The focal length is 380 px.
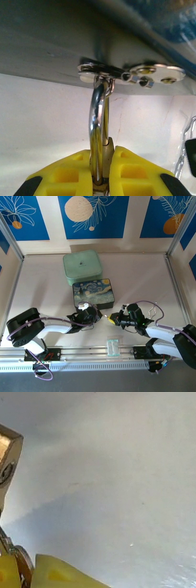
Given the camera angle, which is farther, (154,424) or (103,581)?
(103,581)

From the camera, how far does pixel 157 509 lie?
0.133 meters

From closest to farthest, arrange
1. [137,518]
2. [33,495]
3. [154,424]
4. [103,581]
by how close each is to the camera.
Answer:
[154,424] < [137,518] < [103,581] < [33,495]

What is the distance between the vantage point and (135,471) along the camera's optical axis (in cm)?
13.3

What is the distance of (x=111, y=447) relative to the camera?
0.137 metres

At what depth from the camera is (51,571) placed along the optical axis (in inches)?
3.36

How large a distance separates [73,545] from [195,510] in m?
0.093

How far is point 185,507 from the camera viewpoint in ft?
0.398

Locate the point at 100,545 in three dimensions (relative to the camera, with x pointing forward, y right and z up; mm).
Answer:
(175, 1, -24)

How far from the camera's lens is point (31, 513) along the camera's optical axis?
0.230 metres

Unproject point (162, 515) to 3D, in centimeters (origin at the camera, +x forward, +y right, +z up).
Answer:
(13.2, 2.0, -0.8)

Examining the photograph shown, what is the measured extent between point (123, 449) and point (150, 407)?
2.2 centimetres

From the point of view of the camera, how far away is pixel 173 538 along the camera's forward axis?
13.3 centimetres

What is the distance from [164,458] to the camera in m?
0.119

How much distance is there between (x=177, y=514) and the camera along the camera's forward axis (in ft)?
0.412

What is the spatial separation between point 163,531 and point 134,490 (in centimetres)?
1.6

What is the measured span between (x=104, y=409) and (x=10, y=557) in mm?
64

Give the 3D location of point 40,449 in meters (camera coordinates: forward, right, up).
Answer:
(0.184, -0.028, 0.020)

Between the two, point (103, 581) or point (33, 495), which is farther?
point (33, 495)

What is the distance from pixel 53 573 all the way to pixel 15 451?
5.6 cm

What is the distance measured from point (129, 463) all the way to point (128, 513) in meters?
0.023

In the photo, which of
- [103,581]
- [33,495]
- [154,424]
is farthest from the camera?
[33,495]
